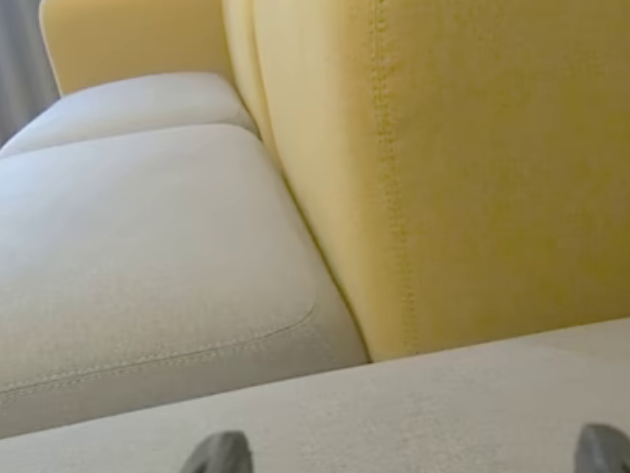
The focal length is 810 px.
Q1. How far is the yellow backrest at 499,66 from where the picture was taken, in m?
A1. about 0.566 m

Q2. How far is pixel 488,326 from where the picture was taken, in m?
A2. about 0.618 m

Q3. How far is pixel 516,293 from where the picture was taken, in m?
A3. about 0.611 m

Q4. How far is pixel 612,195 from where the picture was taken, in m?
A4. about 0.595 m

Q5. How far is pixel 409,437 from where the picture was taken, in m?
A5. about 0.371 m

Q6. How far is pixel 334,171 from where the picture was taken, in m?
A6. about 0.691 m

